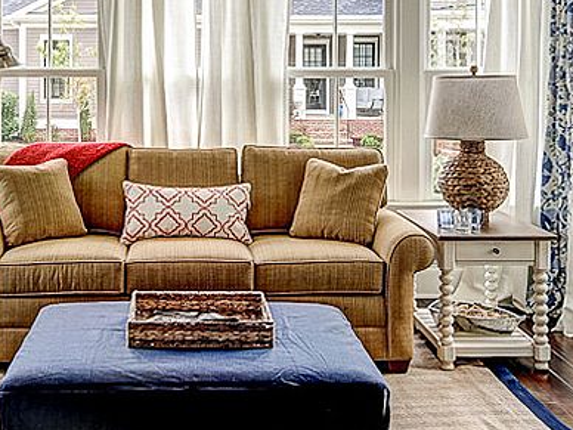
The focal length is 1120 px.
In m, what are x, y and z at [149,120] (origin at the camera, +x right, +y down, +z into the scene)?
(-0.70, -0.48, 5.71)

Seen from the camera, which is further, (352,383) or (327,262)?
(327,262)

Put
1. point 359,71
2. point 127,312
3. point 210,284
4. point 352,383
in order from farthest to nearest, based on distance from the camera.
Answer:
point 359,71 → point 210,284 → point 127,312 → point 352,383

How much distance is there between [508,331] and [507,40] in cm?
161

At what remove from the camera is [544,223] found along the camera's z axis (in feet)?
18.6

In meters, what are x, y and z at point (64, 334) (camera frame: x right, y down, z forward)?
(-0.68, 0.37, 3.42)

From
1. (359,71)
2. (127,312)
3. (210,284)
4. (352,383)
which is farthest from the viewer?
(359,71)

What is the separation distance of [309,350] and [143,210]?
1916mm

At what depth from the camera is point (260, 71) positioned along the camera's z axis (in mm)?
5708

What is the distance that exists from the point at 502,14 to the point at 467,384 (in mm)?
2123

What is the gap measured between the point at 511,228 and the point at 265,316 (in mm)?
1912

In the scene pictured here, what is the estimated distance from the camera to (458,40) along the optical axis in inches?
239

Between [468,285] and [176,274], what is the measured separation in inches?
79.0

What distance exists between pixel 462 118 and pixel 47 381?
2494 mm

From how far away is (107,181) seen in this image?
523cm

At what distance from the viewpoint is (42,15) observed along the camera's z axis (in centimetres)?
584

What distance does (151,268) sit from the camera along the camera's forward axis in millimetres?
4594

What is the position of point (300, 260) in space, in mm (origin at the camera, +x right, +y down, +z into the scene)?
(55, 188, 4656)

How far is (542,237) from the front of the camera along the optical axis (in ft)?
15.8

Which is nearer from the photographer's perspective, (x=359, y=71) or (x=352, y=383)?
(x=352, y=383)

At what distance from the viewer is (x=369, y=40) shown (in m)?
6.01

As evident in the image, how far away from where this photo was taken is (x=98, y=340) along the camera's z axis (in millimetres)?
3354

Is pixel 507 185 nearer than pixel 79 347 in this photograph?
No
